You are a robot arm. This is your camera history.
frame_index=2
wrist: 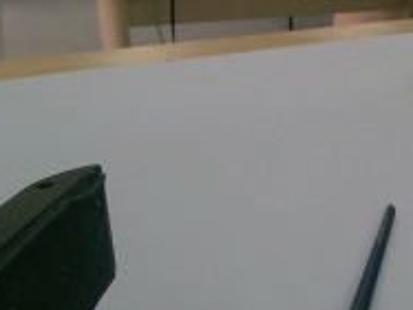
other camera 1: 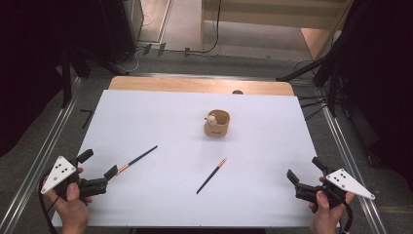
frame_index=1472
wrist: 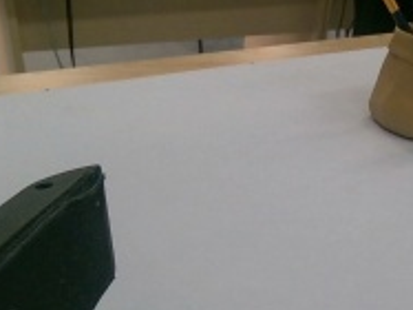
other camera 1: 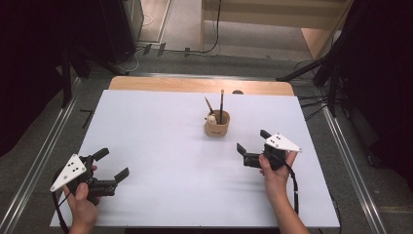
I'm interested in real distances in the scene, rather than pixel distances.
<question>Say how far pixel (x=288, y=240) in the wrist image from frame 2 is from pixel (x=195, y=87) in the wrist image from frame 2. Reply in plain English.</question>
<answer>About 191 mm apart.</answer>
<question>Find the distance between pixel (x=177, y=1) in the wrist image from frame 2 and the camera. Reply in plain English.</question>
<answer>1637 mm, roughly.</answer>
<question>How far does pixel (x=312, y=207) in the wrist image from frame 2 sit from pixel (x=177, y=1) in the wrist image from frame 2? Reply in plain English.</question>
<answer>Around 1483 mm.</answer>
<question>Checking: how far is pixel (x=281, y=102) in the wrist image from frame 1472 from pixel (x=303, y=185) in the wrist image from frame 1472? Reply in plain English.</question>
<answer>136 mm or so.</answer>
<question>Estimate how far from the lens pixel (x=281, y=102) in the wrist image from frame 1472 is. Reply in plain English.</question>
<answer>Roughly 421 mm from the viewpoint.</answer>
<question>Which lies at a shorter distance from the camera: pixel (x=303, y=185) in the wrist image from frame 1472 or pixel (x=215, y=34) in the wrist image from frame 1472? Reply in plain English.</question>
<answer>Pixel (x=303, y=185) in the wrist image from frame 1472 sits closer.</answer>
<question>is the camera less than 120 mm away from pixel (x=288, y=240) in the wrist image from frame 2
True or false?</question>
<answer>False</answer>
